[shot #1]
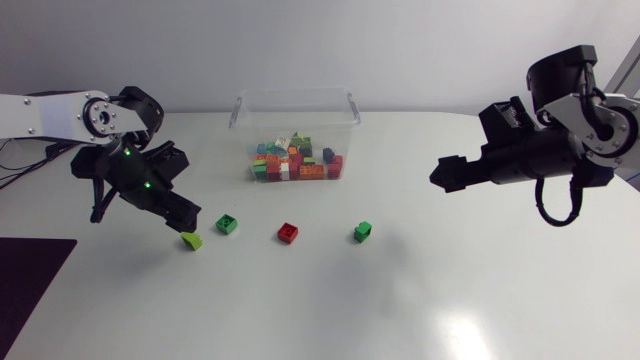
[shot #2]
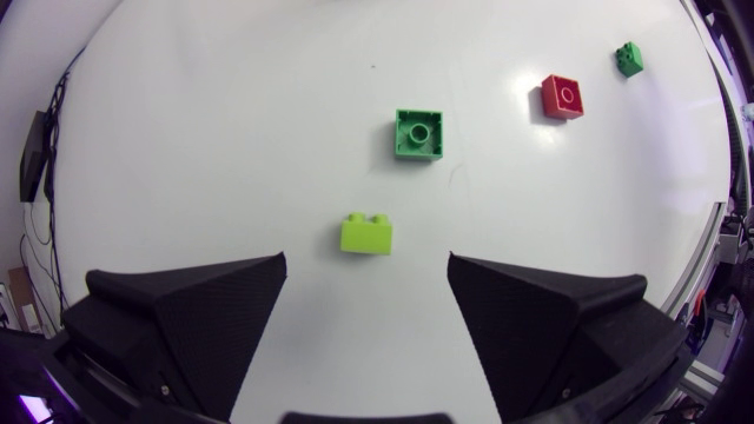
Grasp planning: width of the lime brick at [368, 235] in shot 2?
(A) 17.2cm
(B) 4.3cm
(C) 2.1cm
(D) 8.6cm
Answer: (C) 2.1cm
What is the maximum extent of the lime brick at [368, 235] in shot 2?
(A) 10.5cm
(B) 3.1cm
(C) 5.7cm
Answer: (B) 3.1cm
